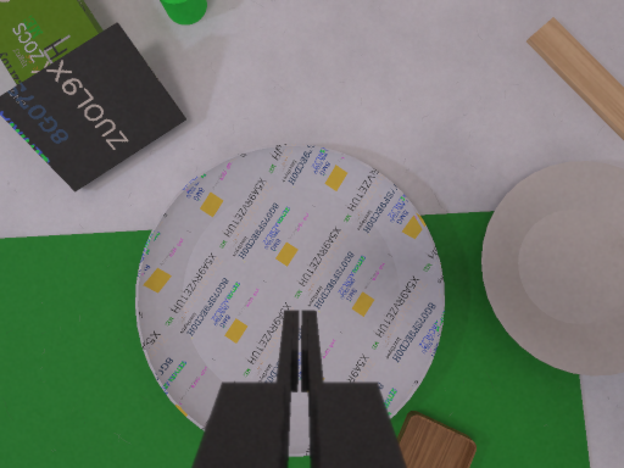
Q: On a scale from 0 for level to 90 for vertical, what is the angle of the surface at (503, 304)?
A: 25 deg
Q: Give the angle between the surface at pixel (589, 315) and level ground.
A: 0 deg
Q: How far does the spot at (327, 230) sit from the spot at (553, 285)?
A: 17.2 cm
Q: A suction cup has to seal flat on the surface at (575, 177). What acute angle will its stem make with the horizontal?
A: 64 deg
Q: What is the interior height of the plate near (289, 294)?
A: 1.6 cm
